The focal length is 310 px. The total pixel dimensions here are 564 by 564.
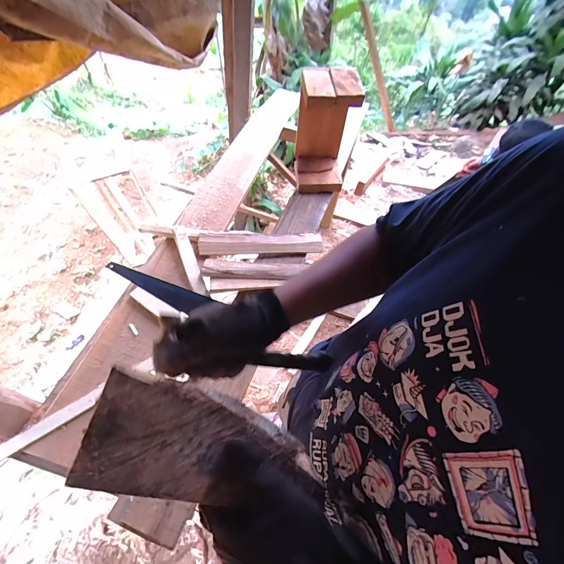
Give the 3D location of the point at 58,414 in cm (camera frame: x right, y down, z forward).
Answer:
(-53.4, 31.7, 73.4)

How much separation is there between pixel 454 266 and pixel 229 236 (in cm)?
87.7

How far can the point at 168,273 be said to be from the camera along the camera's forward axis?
992 mm

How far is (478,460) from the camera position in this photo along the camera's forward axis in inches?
7.74

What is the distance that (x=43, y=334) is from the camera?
82.08 inches

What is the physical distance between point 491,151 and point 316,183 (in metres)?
0.93

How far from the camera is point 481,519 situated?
18.8 cm

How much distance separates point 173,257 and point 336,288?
0.73 m

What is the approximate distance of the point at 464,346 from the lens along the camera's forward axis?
8.64 inches

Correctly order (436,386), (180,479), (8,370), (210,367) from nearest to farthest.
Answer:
(436,386) → (180,479) → (210,367) → (8,370)

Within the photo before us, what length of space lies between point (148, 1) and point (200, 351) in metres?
1.29

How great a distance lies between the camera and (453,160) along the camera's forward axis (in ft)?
7.49

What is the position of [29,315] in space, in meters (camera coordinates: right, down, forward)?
(-1.749, 0.232, 2.122)

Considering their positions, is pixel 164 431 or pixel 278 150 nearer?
pixel 164 431

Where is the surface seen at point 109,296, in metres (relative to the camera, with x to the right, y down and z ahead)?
(-1.360, 0.118, 2.411)

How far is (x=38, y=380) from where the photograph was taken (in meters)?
1.90

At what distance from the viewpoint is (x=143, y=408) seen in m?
0.26

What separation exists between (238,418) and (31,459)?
72.0 cm

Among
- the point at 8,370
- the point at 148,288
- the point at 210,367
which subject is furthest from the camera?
the point at 8,370

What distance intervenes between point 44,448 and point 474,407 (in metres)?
0.88

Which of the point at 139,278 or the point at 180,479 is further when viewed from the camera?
the point at 139,278

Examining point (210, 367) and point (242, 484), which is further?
point (210, 367)

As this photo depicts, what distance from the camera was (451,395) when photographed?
22.0 cm
